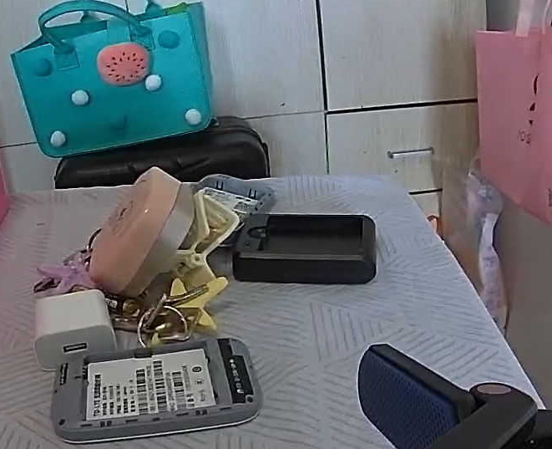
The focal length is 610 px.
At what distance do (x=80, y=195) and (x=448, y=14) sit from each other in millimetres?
919

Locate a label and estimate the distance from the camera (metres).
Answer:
(156, 390), 0.292 metres

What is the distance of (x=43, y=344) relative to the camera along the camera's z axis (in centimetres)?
31.2

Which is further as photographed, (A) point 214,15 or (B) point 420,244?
(A) point 214,15

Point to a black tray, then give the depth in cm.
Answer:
[306,248], 41.6 cm

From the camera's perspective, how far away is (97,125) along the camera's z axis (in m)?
1.005

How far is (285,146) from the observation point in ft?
4.105

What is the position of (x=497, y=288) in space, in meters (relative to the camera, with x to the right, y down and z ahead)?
(0.451, 0.128, 1.197)

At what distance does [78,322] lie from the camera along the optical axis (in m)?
0.321

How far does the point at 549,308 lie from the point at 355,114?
0.536 metres

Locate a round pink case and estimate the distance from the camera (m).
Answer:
[144, 232], 0.360 m

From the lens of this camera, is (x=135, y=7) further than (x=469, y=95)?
No

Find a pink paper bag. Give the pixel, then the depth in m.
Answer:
(544,127), 0.818 m

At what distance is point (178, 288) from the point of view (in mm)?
369

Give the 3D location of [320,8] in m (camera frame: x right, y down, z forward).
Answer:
(0.095, -0.408, 1.139)

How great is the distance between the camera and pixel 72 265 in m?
0.396

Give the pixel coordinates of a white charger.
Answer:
(73, 328)

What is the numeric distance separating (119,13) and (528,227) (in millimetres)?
786

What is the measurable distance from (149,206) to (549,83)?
65.6 centimetres

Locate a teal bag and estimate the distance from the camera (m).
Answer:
[114,68], 0.950 m

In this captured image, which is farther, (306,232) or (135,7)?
(135,7)

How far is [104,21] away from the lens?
0.979 meters

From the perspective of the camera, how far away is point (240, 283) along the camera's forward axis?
0.400 m
